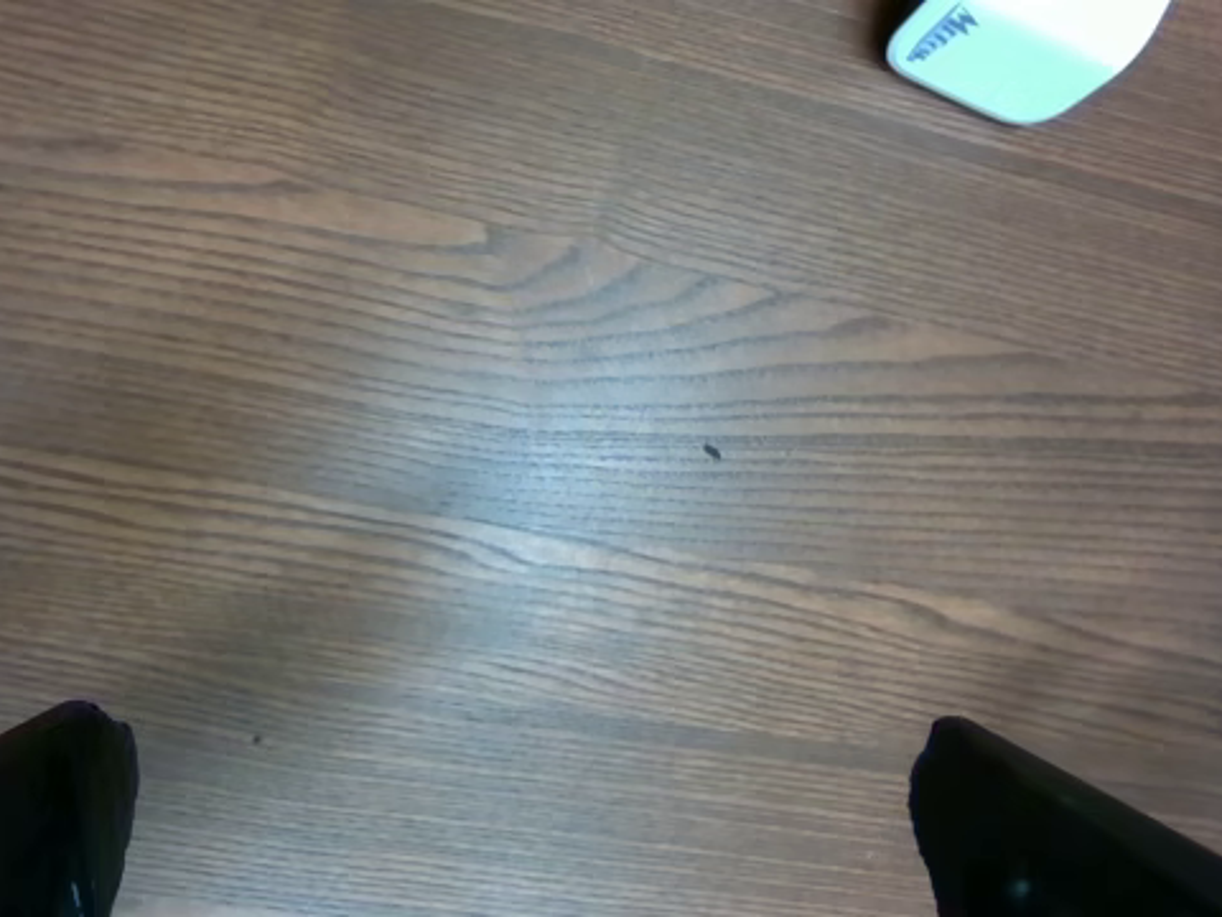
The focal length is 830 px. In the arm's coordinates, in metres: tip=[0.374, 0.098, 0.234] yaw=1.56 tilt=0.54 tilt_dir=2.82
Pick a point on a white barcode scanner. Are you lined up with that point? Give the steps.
White barcode scanner: pixel (1011, 54)
Where the gripper would land: (402, 575)
Gap right in the picture ≈ 0.247 m
Gap up in the picture ≈ 0.220 m
Picture right, in the arm's axes = (cos(yaw), sin(yaw)) = (cos(1.56), sin(1.56)) = (0.011, 1.000)
Picture up, in the arm's axes = (-sin(yaw), cos(yaw)) = (-1.000, 0.011)
Move = gap right × picture right + gap up × picture up = 0.247 × (0.011, 1.000) + 0.220 × (-1.000, 0.011) = (-0.217, 0.249) m
New position = tip + move = (0.374, 0.098) + (-0.217, 0.249) = (0.157, 0.347) m
Distance to move = √((-0.217)² + 0.249²) = 0.330 m
Lined up (within 0.02 m)? 0.330 ≥ 0.02, so no
